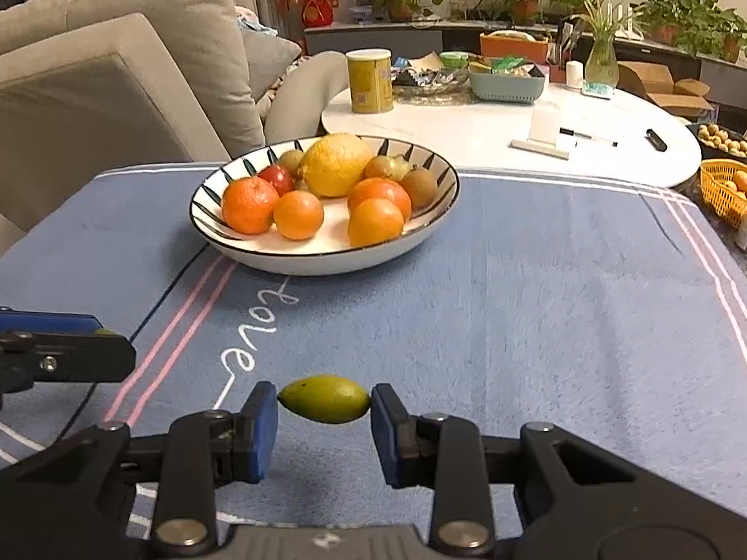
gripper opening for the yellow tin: 8.0 cm.
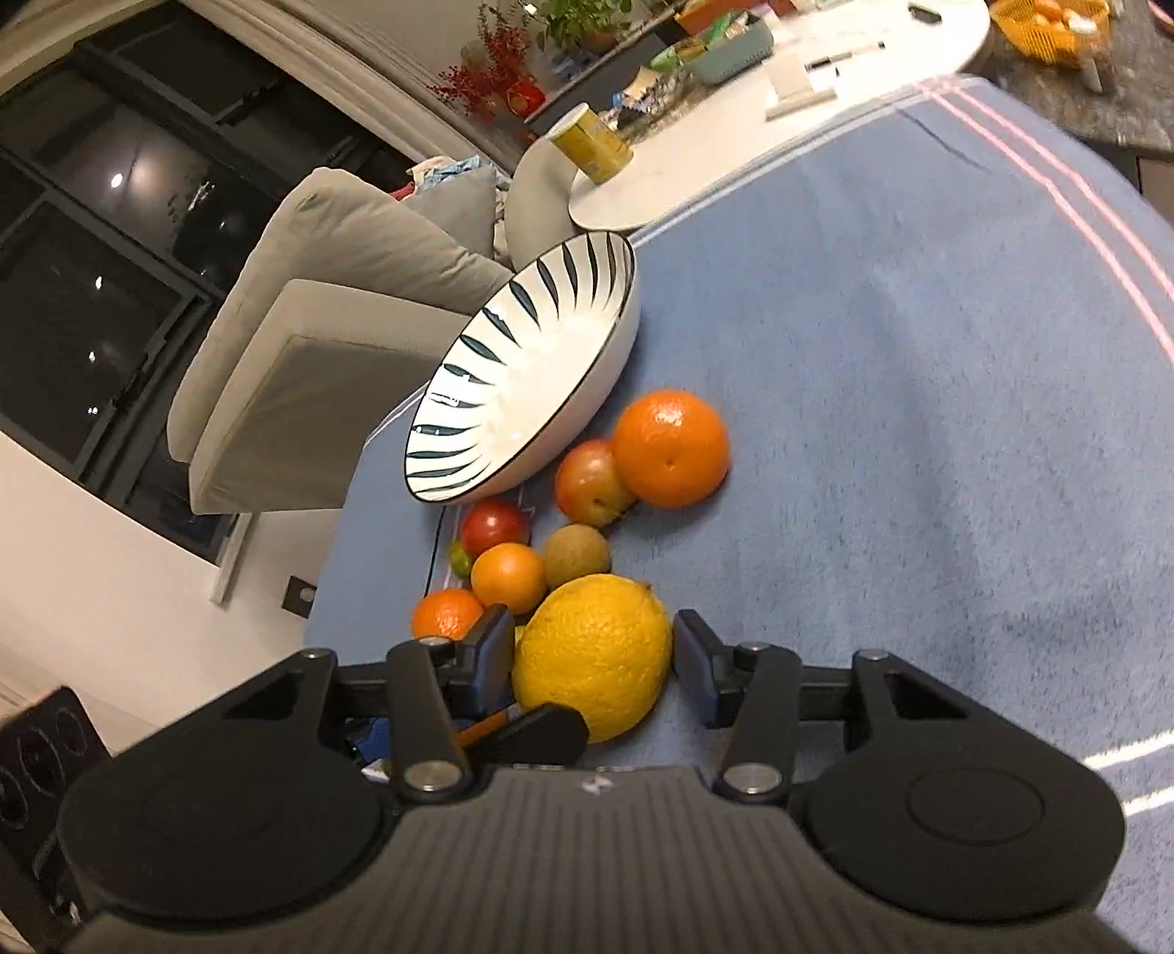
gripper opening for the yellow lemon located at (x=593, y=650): 4.2 cm.
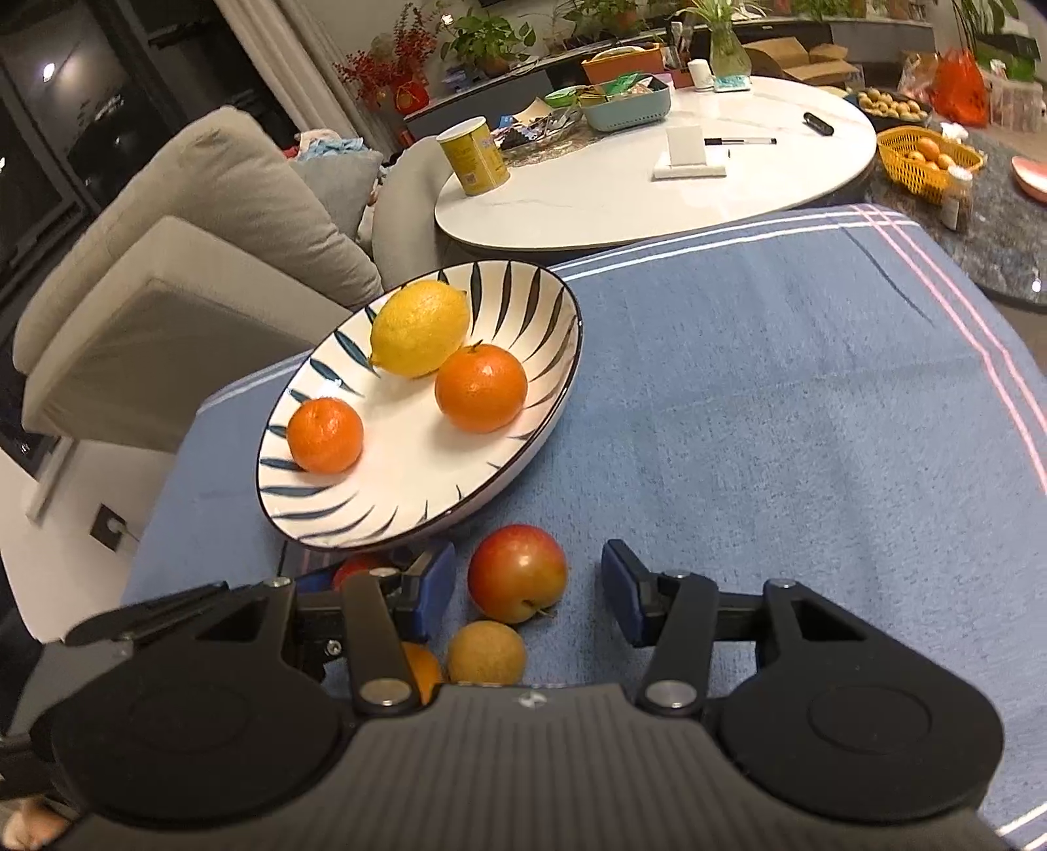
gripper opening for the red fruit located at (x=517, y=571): 3.0 cm.
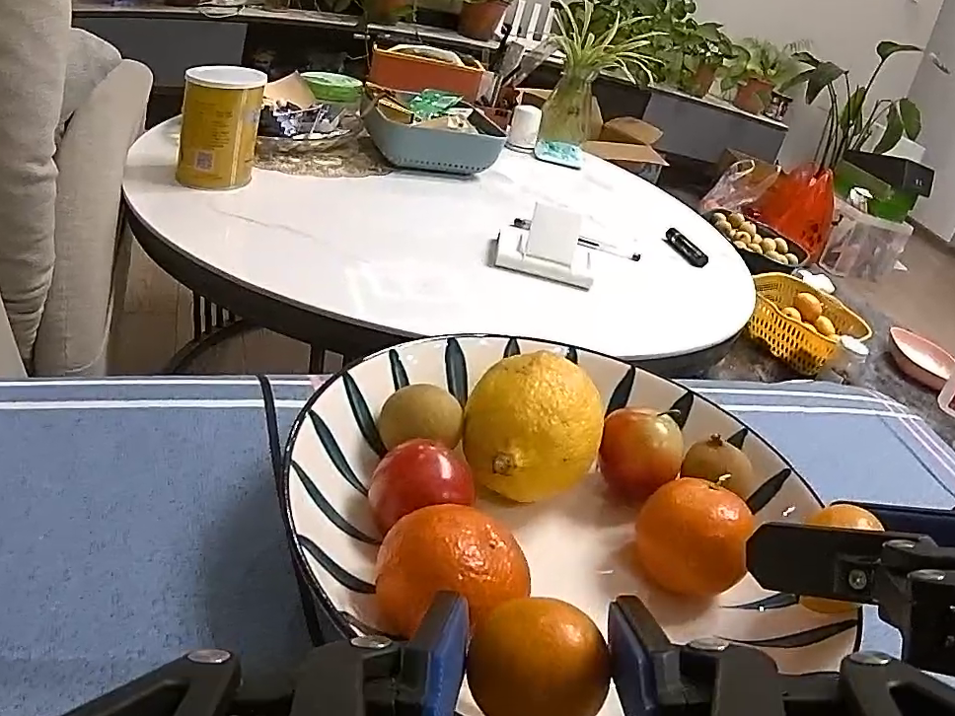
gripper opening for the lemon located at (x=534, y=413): 4.5 cm.
